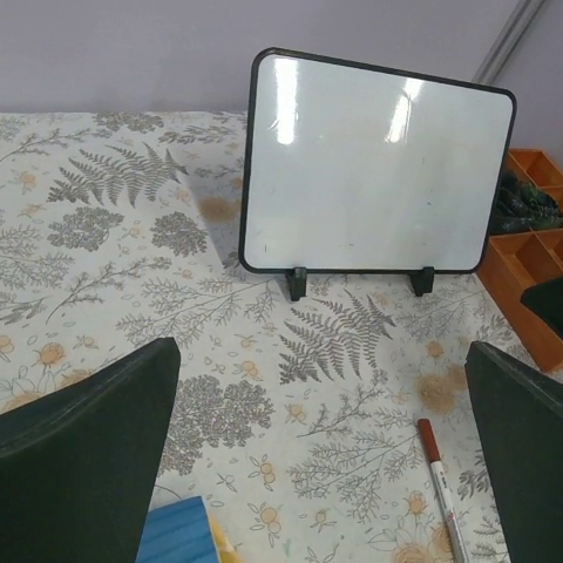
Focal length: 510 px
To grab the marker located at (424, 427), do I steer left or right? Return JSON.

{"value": "right"}

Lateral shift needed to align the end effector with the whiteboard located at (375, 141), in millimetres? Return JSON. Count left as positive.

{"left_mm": -46}

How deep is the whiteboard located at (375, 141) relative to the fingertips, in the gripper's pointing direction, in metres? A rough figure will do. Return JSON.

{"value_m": 0.36}

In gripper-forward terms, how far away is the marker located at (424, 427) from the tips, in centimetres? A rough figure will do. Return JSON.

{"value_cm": 13}

